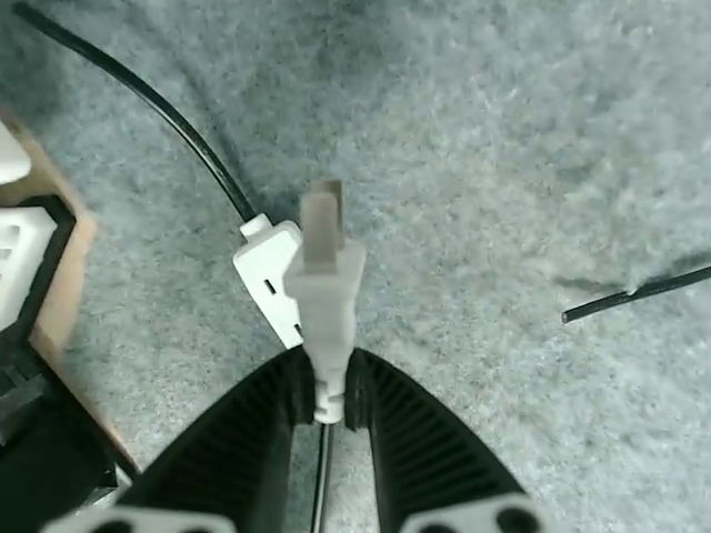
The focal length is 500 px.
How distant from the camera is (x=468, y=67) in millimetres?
198

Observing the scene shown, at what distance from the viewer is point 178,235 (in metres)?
0.208

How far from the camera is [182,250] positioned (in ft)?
0.685

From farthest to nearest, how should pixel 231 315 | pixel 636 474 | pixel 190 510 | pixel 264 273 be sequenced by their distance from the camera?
pixel 636 474 → pixel 231 315 → pixel 264 273 → pixel 190 510

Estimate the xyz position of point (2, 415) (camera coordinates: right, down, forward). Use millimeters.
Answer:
(-154, 63, 211)

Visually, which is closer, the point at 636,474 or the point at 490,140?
the point at 490,140

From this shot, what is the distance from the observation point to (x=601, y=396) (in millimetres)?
233

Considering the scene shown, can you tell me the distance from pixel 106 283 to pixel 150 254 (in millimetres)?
22

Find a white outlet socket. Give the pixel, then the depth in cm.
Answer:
[264,278], 19.6 cm

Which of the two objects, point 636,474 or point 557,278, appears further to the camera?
point 636,474

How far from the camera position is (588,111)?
206 mm

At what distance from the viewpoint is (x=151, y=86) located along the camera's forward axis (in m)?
0.196

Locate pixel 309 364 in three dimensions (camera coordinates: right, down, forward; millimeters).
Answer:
(-14, 23, 118)

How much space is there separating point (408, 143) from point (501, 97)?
41mm

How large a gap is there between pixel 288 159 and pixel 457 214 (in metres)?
0.074

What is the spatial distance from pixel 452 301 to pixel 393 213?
47mm

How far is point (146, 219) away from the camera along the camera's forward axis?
205mm

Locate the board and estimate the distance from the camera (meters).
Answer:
(50, 283), 0.210 meters

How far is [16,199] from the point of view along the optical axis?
0.203 m
